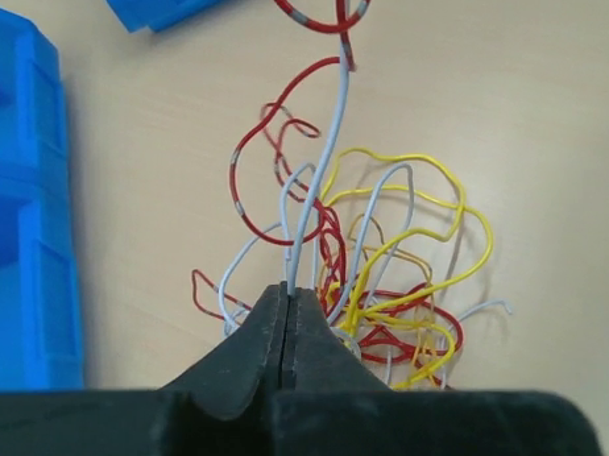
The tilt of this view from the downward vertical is 27°.
